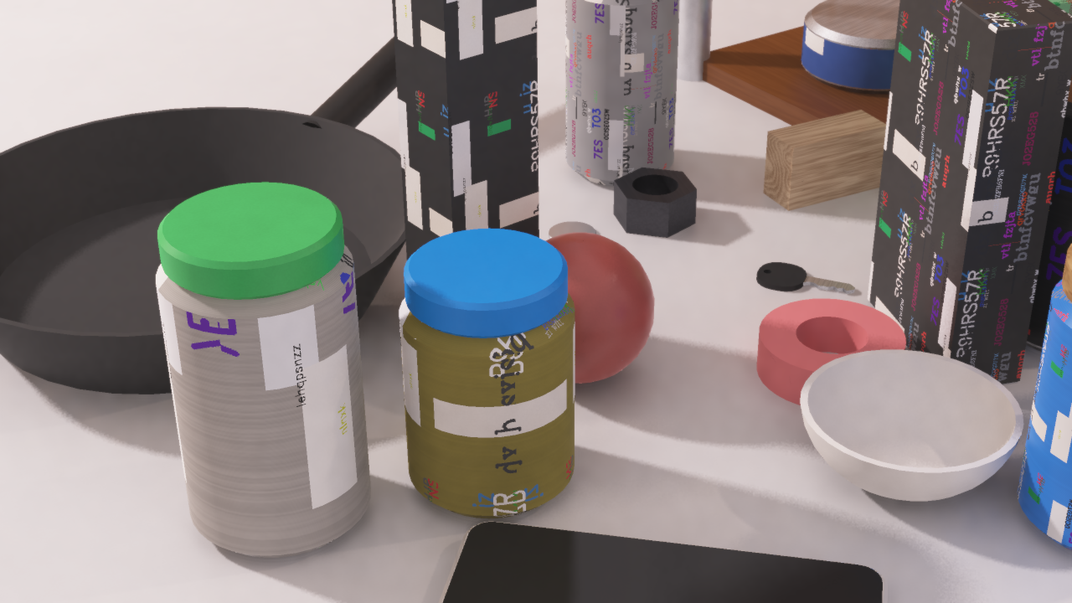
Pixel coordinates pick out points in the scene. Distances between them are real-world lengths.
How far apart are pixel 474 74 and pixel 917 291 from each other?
0.225 m

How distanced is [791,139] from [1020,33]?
0.234 meters

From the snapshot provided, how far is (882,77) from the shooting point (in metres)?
0.959

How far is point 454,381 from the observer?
60.2cm

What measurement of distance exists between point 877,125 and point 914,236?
0.164 metres

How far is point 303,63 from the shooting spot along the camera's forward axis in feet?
3.461

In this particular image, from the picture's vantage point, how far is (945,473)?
612 millimetres

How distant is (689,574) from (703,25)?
1.618ft

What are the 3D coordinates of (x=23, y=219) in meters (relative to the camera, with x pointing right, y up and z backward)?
(-0.264, 0.042, -0.831)

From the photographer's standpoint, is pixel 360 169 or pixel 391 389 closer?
pixel 391 389

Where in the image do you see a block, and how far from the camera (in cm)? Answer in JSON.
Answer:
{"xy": [824, 159], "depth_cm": 86.1}

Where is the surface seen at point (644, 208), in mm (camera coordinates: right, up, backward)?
(56, 48, -836)

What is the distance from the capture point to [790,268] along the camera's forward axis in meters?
0.806

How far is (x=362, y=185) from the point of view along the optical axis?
842mm

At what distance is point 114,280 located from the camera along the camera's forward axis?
79.9 centimetres

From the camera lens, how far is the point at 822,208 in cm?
86.9

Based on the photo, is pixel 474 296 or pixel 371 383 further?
pixel 371 383
